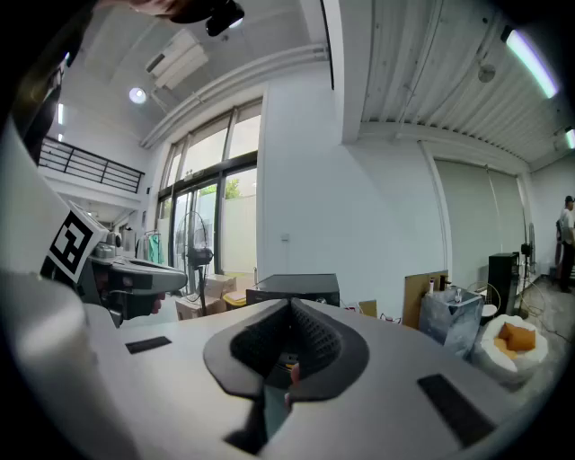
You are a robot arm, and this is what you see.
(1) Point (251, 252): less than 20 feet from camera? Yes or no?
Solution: yes
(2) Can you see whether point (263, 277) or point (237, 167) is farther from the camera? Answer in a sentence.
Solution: Of point (263, 277) and point (237, 167), the one farther from the camera is point (237, 167).
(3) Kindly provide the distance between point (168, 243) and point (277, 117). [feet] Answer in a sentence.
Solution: Point (277, 117) lies at a distance from point (168, 243) of about 12.5 feet.
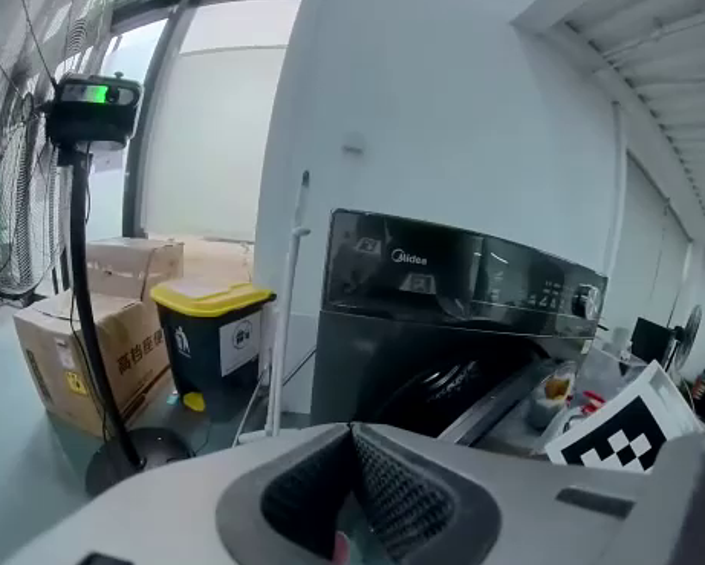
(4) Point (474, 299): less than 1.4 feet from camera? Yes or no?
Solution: yes
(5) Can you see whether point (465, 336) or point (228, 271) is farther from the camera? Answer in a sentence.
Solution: Of point (465, 336) and point (228, 271), the one farther from the camera is point (228, 271).
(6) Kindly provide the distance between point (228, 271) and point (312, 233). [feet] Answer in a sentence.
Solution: Point (312, 233) lies at a distance from point (228, 271) of about 2.3 feet.
